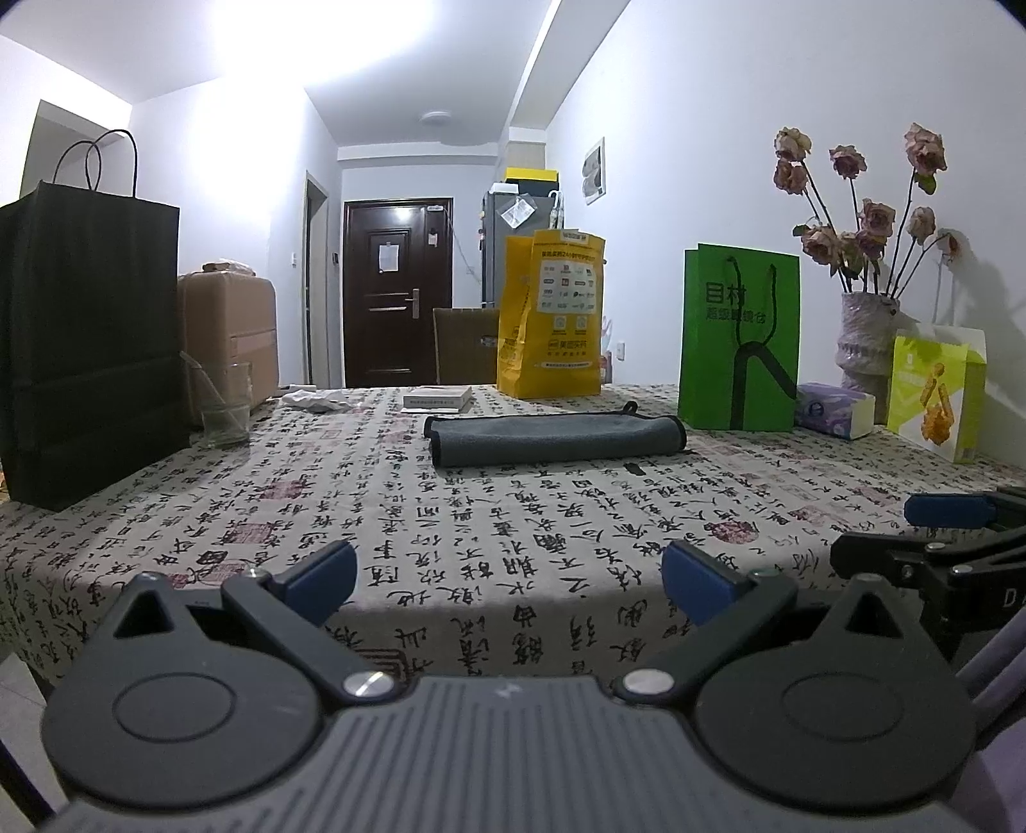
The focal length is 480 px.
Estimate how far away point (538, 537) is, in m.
0.337
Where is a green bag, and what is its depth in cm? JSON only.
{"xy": [739, 340], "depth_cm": 62.2}
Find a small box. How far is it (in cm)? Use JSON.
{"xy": [439, 397], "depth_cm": 75.5}
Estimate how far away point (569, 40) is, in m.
2.079
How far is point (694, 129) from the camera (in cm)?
137.5
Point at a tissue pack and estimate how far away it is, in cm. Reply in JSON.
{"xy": [833, 410], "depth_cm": 60.4}
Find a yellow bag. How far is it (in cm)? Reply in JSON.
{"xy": [551, 320], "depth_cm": 82.0}
